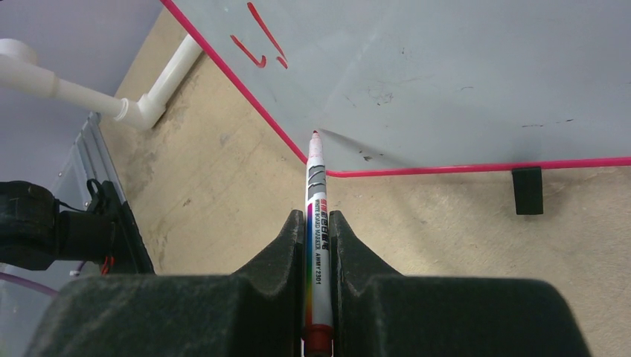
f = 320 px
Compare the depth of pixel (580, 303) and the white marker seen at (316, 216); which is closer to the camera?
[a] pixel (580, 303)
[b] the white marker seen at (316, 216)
[a] pixel (580, 303)

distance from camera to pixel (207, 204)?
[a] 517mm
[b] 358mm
[b] 358mm

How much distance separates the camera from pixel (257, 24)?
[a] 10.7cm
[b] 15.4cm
[b] 15.4cm

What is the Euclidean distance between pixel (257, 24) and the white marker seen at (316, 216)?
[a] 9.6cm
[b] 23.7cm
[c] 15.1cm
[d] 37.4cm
[a] 9.6cm

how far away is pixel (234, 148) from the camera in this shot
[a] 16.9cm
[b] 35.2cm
[b] 35.2cm

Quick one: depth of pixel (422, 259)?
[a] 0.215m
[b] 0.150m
[a] 0.215m

